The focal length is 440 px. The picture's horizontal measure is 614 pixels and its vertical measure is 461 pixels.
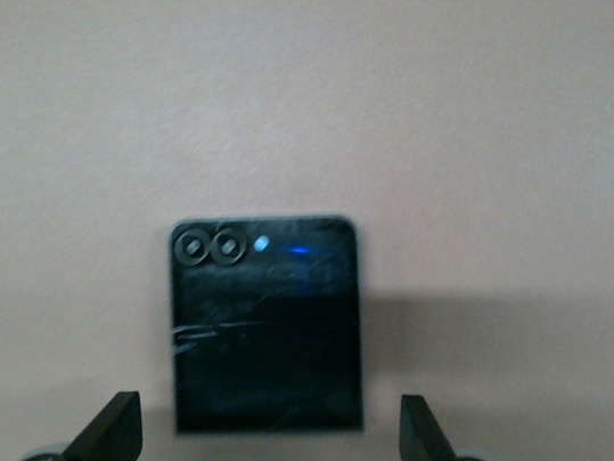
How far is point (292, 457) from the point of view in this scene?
17.9cm

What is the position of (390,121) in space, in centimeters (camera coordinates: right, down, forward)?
(3.3, -4.4, 17.9)

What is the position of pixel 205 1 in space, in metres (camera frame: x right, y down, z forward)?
(-0.041, -0.093, 0.181)

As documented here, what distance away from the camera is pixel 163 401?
0.180 metres

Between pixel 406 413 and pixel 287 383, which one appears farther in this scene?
pixel 287 383

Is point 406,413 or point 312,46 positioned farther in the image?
point 312,46

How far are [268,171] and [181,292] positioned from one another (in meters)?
0.059

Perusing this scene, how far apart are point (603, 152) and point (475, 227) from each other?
0.059 m

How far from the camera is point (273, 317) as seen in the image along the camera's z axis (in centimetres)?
16.7

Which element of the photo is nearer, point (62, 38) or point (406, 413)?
point (406, 413)

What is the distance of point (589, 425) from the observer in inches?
6.96

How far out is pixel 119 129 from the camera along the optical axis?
0.594ft

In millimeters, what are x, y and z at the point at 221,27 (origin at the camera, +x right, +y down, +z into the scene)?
(-35, -82, 181)

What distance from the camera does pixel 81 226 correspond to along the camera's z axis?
181mm

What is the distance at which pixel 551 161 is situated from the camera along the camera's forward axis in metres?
0.178

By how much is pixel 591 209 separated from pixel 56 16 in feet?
0.761

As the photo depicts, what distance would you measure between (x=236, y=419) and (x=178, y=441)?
1.28 inches

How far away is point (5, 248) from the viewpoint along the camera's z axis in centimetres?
18.2

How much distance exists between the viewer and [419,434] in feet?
0.397

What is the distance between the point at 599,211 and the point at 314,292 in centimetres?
11.9

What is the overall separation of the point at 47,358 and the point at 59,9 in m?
0.145
